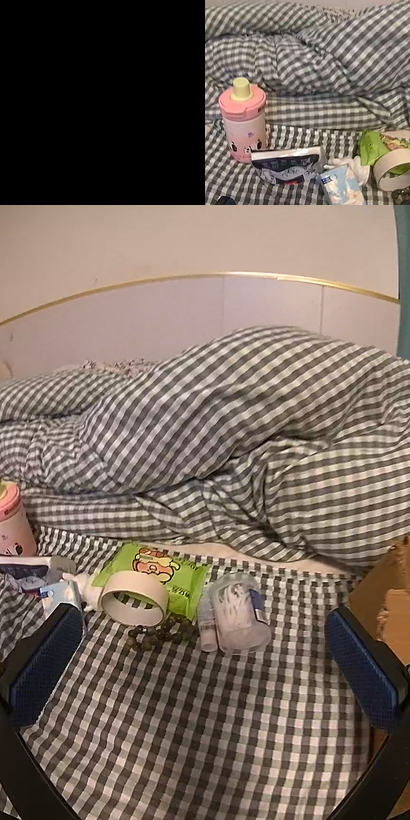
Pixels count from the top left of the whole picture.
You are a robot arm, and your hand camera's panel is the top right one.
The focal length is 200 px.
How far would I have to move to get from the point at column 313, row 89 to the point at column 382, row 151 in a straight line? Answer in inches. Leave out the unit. 7.4
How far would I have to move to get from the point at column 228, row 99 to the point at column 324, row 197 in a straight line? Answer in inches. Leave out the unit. 9.1
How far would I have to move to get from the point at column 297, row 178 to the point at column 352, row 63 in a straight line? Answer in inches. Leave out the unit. 9.2
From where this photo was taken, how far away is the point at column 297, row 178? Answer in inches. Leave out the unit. 12.9
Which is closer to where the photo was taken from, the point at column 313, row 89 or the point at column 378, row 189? point at column 378, row 189
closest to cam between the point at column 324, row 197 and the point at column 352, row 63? point at column 324, row 197
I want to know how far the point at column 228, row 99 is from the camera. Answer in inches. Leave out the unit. 12.9
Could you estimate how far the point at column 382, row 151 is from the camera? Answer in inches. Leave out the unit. 12.8
